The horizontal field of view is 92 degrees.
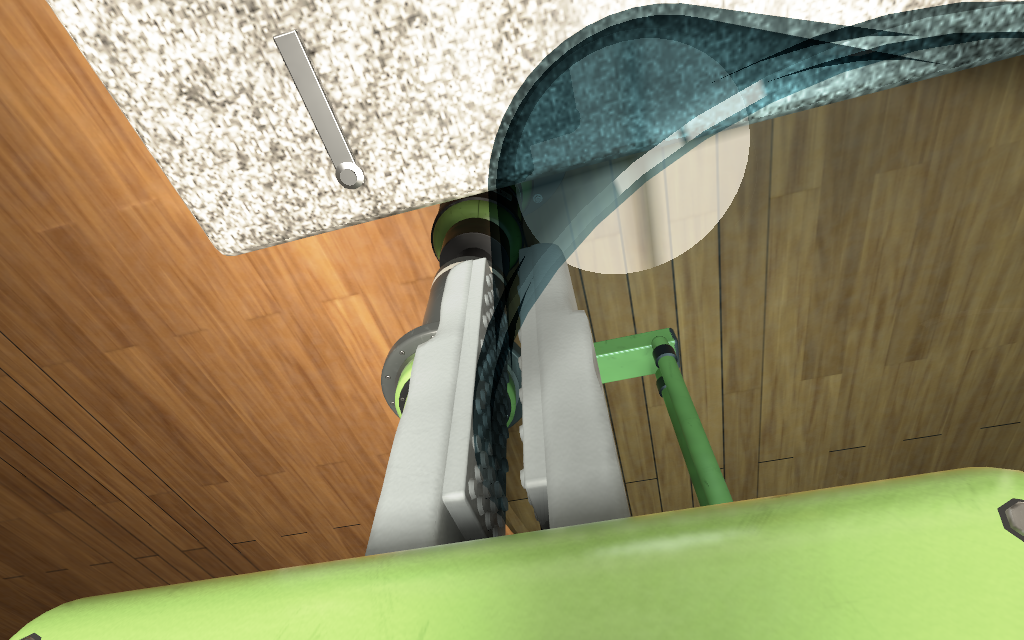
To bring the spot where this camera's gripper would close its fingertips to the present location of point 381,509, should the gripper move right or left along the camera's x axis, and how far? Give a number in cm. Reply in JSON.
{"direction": "left", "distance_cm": 1.9}

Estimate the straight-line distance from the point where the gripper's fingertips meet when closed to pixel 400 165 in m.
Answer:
0.315

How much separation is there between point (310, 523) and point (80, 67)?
6.425ft

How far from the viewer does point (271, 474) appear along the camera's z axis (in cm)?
213.6

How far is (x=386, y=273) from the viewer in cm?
154.7

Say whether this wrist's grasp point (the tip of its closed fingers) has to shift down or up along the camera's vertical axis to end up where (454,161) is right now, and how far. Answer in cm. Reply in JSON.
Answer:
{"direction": "up", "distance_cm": 11.6}

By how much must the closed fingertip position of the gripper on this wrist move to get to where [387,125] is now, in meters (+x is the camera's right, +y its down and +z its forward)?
(-0.102, -0.140, 0.259)

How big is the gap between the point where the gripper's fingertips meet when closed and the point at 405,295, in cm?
149.1

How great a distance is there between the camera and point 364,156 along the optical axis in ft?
1.373

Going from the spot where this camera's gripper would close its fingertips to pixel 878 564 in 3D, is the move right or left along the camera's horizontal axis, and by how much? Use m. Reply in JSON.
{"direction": "right", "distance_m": 0.028}

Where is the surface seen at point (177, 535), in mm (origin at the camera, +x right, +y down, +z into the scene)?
(-1638, 1055, 2417)

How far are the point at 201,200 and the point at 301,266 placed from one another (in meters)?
1.157

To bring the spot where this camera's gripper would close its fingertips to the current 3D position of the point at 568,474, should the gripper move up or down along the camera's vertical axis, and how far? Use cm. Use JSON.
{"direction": "down", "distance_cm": 3.9}

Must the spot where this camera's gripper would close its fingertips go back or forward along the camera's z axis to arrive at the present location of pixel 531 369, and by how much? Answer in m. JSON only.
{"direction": "back", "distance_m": 0.059}

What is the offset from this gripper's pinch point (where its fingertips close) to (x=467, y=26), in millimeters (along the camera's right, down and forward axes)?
(-33, -197, 218)

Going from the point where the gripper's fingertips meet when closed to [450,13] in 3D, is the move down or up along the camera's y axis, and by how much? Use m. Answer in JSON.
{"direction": "up", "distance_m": 0.204}

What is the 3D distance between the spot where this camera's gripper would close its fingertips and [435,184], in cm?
31.2

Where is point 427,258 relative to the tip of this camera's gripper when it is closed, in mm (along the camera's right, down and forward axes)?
(-260, -170, 1371)

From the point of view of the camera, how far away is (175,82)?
1.265 feet

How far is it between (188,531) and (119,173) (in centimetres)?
183.0
